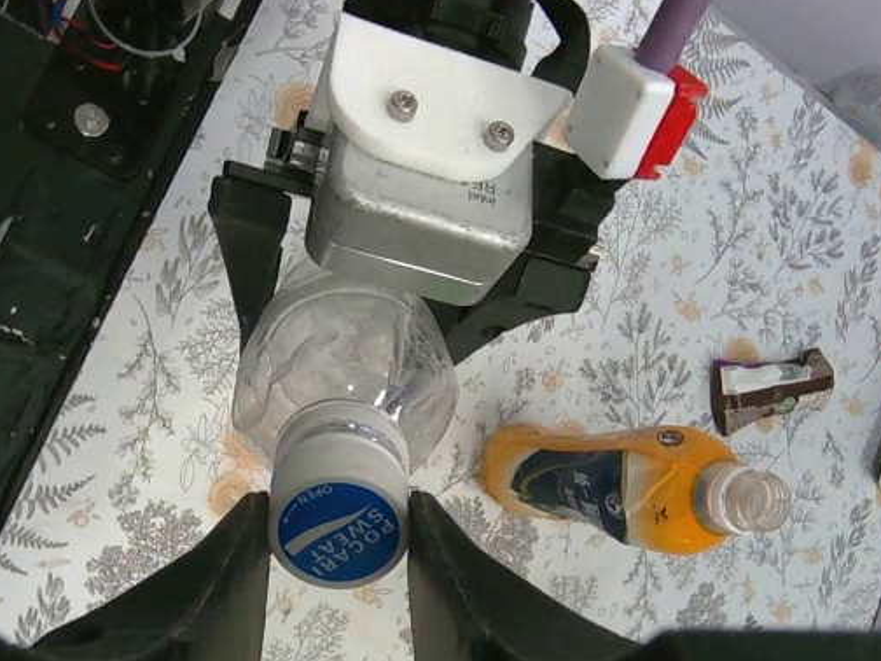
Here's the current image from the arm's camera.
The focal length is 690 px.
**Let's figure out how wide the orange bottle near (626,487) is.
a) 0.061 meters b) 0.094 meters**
a

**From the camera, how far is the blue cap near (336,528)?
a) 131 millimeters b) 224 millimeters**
a

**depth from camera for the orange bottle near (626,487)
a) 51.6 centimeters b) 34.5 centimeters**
b

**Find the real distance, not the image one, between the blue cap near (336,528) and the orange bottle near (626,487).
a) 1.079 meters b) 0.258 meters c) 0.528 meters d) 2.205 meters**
b

